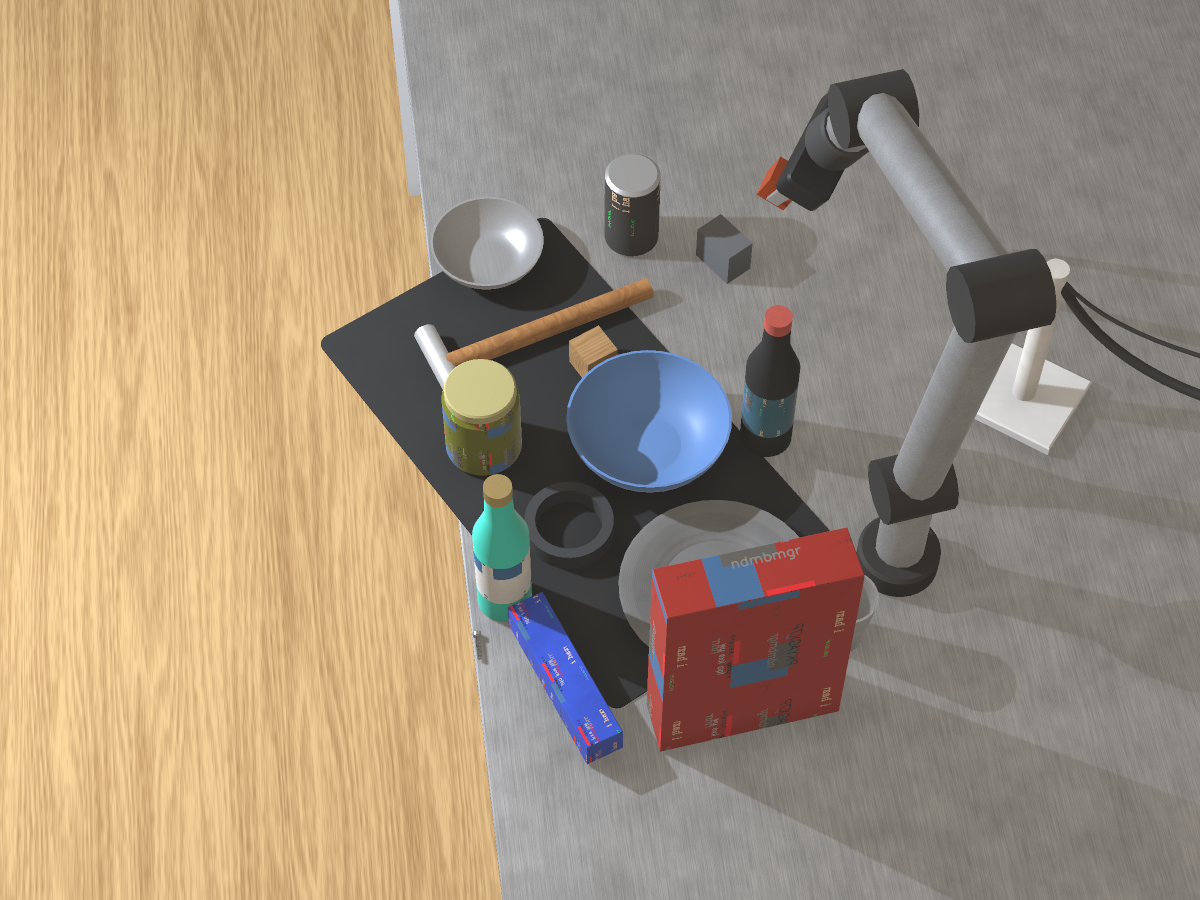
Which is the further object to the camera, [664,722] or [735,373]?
[735,373]

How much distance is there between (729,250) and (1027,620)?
1.881 feet

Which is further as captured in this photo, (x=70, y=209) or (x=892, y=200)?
(x=70, y=209)

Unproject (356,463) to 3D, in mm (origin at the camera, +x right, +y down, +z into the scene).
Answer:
(-383, 21, 3678)

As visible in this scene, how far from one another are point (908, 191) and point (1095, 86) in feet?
2.830

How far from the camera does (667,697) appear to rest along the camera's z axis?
2.382 m

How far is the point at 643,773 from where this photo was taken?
247.2 cm

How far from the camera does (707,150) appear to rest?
2942mm

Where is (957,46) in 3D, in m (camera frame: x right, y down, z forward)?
(0.465, -0.524, 3.040)

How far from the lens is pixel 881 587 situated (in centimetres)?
257.8

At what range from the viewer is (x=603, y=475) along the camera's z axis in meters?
2.603

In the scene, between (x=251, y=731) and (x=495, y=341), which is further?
(x=251, y=731)

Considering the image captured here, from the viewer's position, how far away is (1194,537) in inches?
103.63

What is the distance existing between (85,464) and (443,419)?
122.3 cm

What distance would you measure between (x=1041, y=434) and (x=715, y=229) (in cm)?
46.0

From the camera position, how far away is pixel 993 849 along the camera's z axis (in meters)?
2.425

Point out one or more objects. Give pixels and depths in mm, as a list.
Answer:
- bowl (649, 420): 2710 mm
- box (751, 637): 2318 mm

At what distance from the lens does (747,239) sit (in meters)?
2.801
